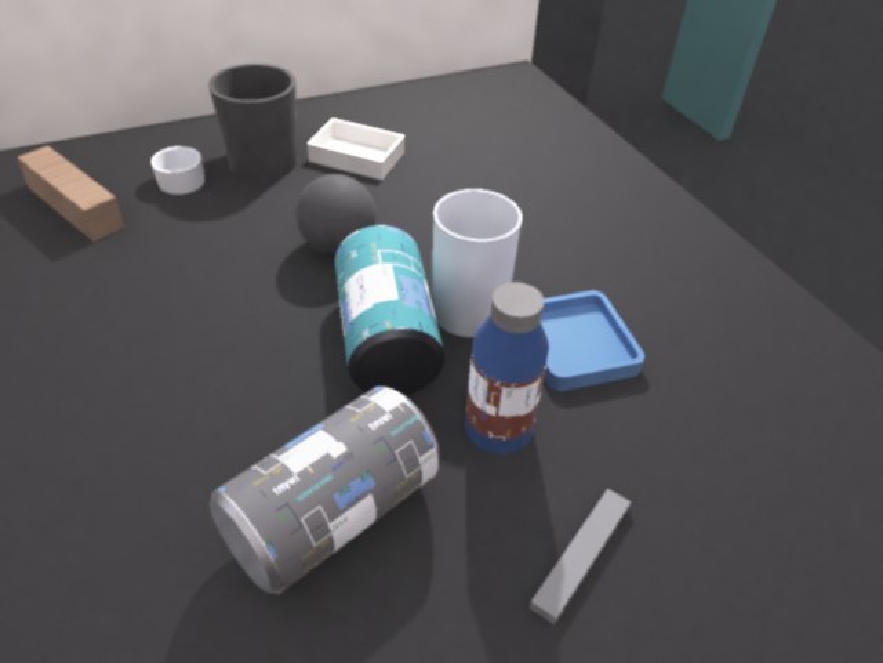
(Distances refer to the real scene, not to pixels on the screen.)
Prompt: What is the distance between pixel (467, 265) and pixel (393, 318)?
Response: 7 centimeters

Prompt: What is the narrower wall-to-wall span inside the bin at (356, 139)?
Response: 5 centimeters

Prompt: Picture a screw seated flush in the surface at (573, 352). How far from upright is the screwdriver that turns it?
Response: 0 deg

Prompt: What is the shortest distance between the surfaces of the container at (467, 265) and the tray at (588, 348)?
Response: 1 centimeter

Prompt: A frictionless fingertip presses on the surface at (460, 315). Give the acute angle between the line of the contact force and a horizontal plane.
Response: 2 deg

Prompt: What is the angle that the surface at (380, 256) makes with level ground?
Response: 3 deg

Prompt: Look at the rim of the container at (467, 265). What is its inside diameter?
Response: 6 centimeters

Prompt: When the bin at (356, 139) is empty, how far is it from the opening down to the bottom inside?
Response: 2 centimeters

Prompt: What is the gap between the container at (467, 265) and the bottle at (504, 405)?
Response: 6 centimeters

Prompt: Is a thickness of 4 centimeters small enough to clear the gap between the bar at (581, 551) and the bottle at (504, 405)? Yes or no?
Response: Yes

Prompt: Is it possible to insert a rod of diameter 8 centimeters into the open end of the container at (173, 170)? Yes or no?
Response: No

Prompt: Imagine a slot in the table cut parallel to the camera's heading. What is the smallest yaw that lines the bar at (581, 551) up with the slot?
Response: 34 deg

